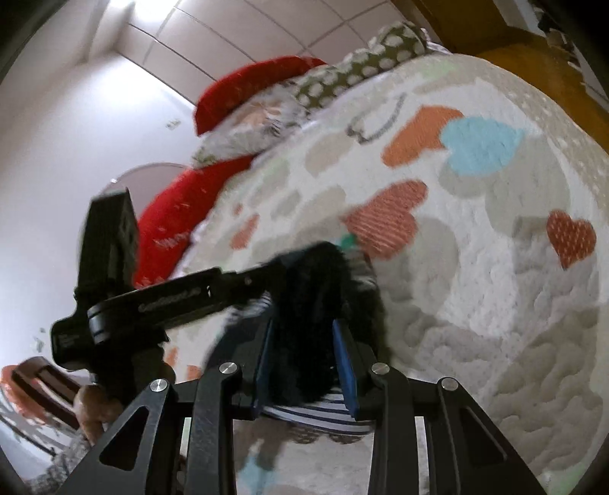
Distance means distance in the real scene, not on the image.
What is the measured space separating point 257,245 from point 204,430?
1.081 ft

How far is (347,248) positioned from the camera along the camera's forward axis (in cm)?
18.8

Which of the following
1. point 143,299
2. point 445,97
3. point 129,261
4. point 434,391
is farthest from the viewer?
point 445,97

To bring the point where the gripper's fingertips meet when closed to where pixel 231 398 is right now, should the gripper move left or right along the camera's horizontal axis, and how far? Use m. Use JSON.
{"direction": "left", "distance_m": 0.024}

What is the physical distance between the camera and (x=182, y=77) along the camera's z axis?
63.41 inches

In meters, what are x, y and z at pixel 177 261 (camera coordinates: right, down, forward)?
(-0.481, -0.005, 0.829)

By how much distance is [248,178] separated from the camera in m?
0.635

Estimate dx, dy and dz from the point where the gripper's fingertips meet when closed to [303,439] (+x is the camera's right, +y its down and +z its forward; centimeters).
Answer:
(0.1, 9.7, 1.1)

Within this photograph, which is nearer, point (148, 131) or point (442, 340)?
point (442, 340)

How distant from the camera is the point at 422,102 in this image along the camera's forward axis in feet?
0.758

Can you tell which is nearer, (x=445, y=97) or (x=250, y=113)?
(x=445, y=97)

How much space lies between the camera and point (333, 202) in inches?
10.82

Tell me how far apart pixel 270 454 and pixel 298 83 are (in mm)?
762

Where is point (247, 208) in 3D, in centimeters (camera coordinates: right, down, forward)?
(-11.9, -12.0, 50.5)

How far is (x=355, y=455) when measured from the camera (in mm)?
109

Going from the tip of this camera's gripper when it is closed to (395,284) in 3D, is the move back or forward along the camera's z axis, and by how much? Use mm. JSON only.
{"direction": "forward", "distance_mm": 32}

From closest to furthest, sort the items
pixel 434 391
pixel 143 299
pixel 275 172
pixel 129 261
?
pixel 434 391, pixel 143 299, pixel 129 261, pixel 275 172

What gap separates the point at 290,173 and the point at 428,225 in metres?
0.329

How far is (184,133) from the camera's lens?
6.028 ft

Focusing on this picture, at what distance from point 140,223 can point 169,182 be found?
3.596 feet

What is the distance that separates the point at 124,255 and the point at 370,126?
1.154 ft

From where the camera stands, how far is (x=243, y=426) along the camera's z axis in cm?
18.9

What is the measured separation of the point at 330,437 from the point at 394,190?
0.717 feet

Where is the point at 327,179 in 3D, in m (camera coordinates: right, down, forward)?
(0.039, -0.117, 0.315)

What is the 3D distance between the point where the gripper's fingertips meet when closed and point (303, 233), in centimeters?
17.4

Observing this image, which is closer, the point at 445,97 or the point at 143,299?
the point at 143,299

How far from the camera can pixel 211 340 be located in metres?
0.320
